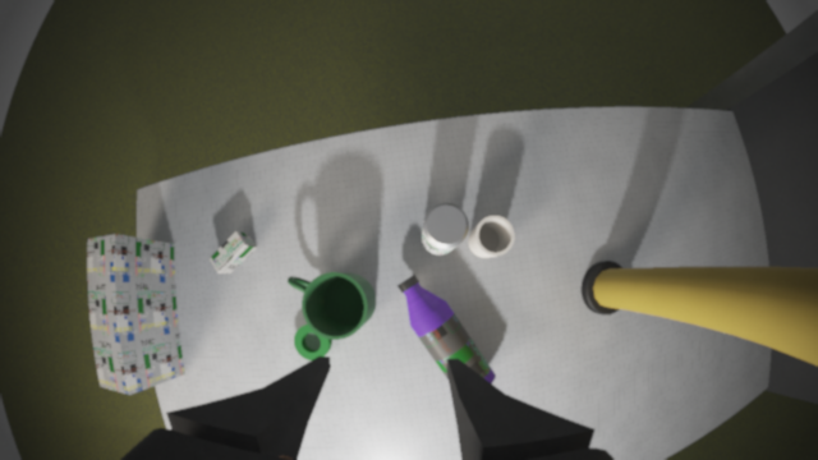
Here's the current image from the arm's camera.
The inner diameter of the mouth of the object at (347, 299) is 7.9 centimeters.
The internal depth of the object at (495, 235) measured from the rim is 6.6 centimeters.
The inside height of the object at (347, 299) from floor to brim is 8.9 centimeters.
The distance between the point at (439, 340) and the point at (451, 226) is 16.1 centimeters.
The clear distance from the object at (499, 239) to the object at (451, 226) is 1.7 centimeters.
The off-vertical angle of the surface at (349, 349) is 90 degrees.
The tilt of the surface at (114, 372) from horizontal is 0 degrees.
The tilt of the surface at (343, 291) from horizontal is 0 degrees.
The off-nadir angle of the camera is 8 degrees.
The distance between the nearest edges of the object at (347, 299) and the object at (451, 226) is 10.0 centimeters.
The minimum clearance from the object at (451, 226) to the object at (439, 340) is 4.0 centimeters.
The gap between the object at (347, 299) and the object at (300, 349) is 1.4 centimeters.
